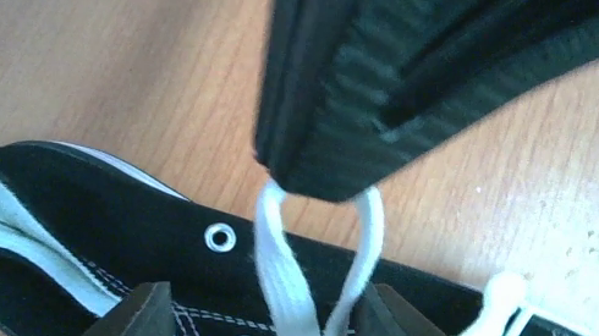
How far off is the shoe from the hand's fingertips in cm? No need to be exact.
7 cm
